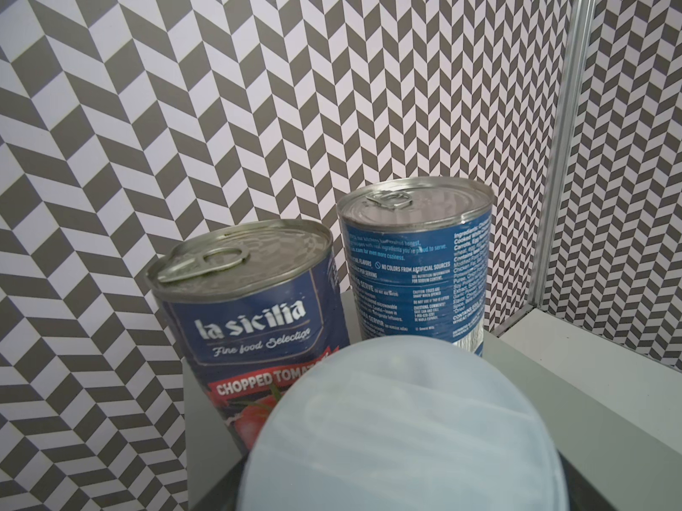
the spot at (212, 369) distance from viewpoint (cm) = 12.3
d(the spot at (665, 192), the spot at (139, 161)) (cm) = 85.3
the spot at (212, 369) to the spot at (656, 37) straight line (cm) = 81.3
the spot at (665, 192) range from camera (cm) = 47.9
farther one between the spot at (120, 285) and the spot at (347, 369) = spot at (120, 285)
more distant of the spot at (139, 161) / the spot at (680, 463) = spot at (139, 161)
